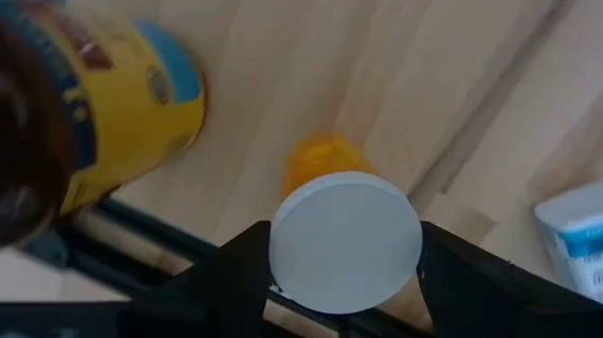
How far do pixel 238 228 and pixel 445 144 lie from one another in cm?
13.8

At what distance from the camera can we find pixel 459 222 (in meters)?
0.227

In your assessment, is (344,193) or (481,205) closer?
(344,193)

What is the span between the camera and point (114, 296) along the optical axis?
0.869ft

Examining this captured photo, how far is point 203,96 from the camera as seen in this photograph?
0.178 meters

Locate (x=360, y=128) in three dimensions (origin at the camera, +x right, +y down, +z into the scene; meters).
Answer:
(0.030, -0.020, 0.173)

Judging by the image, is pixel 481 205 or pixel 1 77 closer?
pixel 1 77

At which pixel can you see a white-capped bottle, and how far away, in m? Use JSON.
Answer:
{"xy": [345, 241], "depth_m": 0.094}

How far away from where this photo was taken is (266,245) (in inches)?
3.65

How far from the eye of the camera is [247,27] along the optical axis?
6.50 inches

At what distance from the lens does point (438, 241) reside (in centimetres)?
8.7

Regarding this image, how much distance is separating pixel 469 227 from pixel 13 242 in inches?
9.21

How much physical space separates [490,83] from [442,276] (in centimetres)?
15.9

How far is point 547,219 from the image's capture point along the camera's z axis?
0.198 metres

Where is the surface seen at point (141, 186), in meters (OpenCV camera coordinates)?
(-0.091, 0.010, 0.198)

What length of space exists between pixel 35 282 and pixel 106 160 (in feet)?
0.829

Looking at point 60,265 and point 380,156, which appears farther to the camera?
point 60,265

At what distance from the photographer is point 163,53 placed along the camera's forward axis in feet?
0.458
